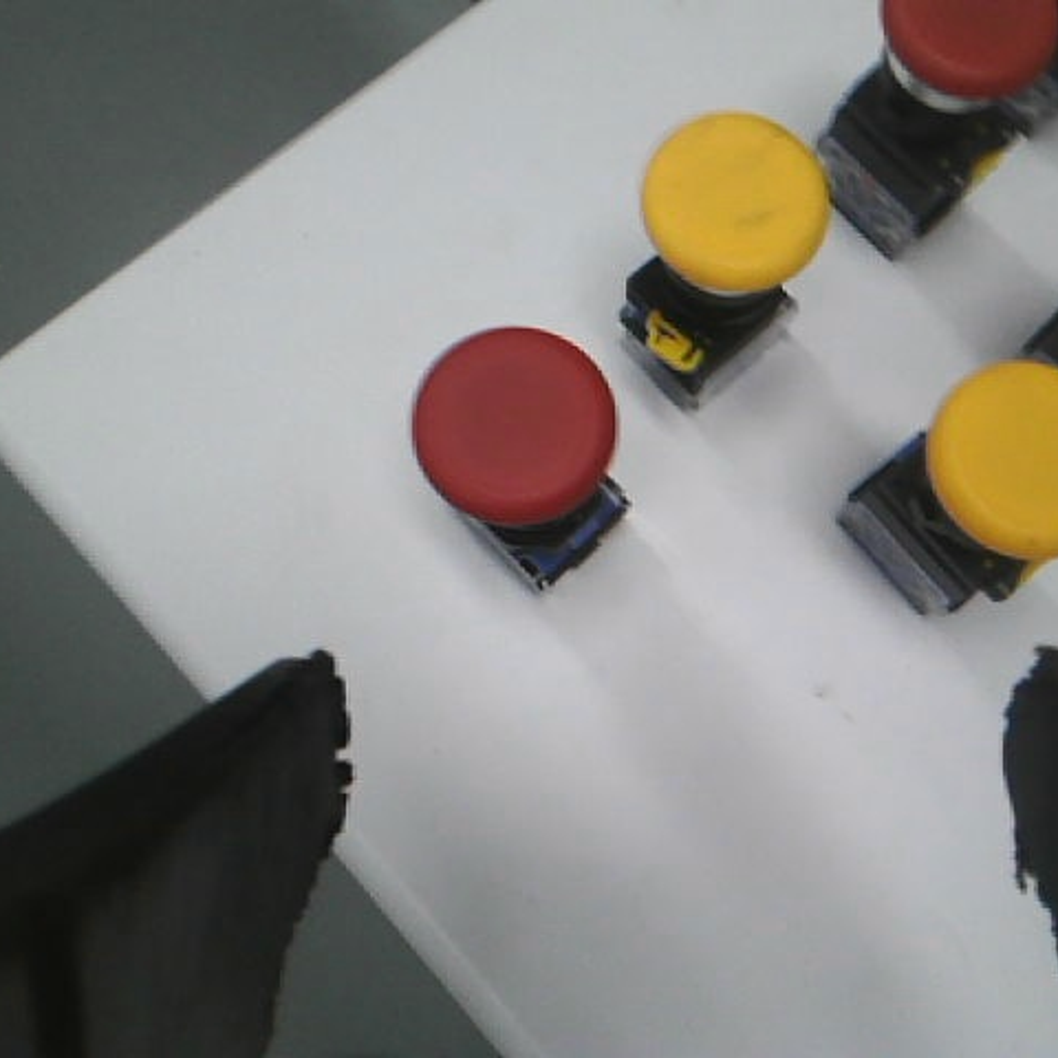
the yellow button located at (x=732, y=188) measured width - 4 cm
the round red mushroom-head push button located at (x=977, y=49) camera range - 23 cm
